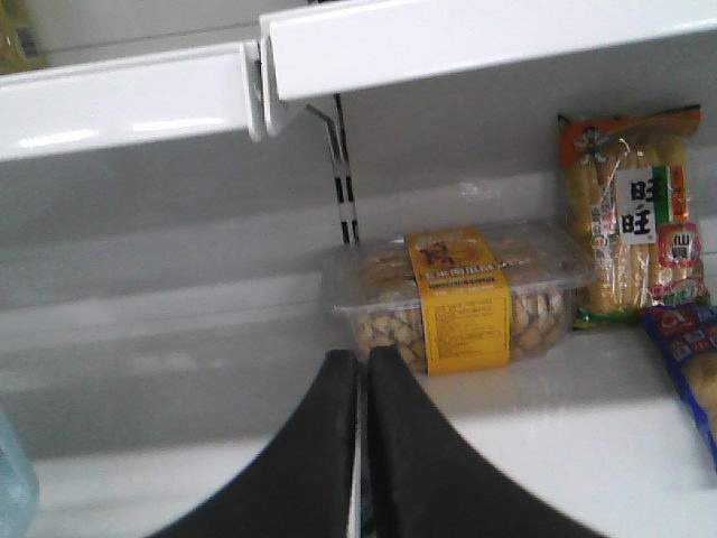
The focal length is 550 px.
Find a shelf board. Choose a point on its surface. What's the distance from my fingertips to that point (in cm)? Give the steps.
Where the fingertips would meet: pixel (359, 389), depth ≈ 12.0 cm
Shelf board: pixel (138, 100), depth ≈ 21.8 cm
Forward = object depth - fingertip depth = 21.8 - 12.0 = 9.8 cm
Right of the fingertips ≈ -8.6 cm
Down from the fingertips ≈ -8.9 cm
Distance = √(forward² + right² + down²) = √(9.8² + (-8.6)² + (-8.9)²) = 15.8 cm
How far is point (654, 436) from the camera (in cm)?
39.6
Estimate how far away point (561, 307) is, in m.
0.479
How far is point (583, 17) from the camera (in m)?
0.193
